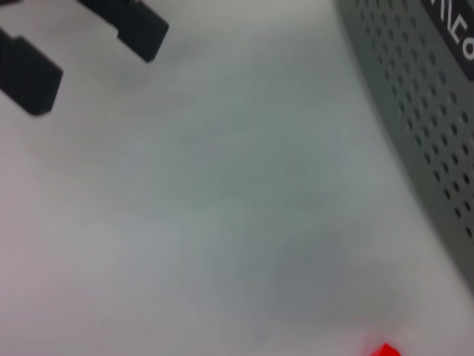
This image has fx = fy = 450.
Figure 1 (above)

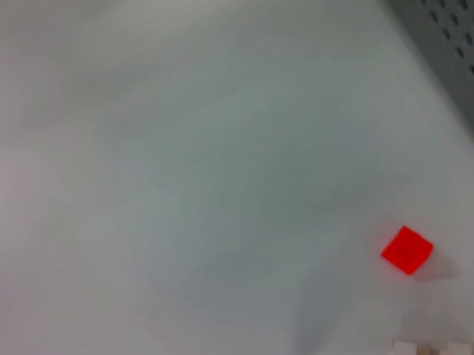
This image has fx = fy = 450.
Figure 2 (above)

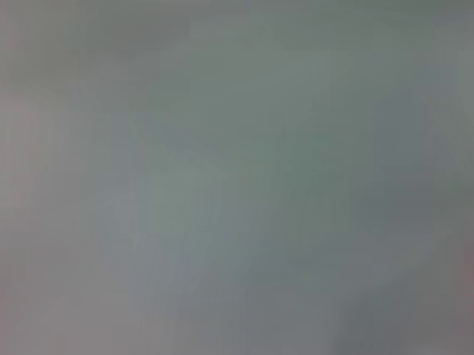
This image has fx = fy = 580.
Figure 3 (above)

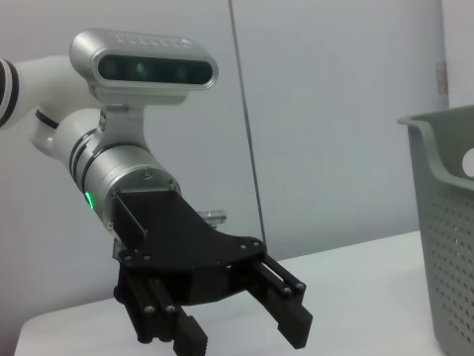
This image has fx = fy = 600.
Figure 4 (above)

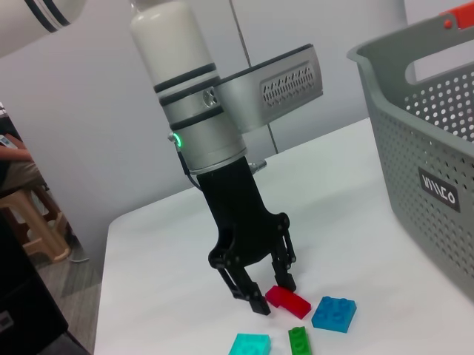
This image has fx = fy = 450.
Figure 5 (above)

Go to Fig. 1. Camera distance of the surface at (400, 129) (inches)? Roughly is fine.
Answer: 10 in.
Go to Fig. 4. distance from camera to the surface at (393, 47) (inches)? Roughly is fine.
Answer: 33 in.
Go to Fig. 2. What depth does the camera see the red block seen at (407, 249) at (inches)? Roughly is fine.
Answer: 8 in.
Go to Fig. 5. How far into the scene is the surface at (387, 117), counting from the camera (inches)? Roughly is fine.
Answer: 16 in.
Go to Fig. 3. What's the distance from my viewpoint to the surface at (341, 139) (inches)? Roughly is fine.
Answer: 9 in.
